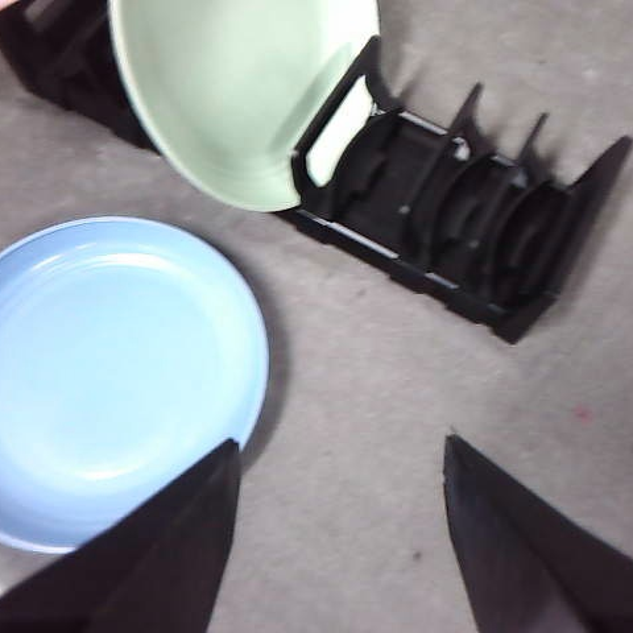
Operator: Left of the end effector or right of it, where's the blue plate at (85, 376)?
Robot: Left.
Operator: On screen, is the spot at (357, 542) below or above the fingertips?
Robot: Below.
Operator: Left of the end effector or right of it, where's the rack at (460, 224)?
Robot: Right.
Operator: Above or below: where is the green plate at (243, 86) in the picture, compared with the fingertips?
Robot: Above.
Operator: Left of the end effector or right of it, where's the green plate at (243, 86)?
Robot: Left.
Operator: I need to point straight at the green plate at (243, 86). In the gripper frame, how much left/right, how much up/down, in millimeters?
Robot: Left by 60 mm / up by 70 mm.
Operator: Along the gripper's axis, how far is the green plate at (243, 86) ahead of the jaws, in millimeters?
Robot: 299 mm.
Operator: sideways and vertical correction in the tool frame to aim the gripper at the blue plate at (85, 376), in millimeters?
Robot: Left by 155 mm / down by 95 mm.
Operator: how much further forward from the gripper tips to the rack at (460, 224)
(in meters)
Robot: 0.292 m.
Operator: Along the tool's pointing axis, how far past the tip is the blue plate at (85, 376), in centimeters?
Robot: 22.2 cm.
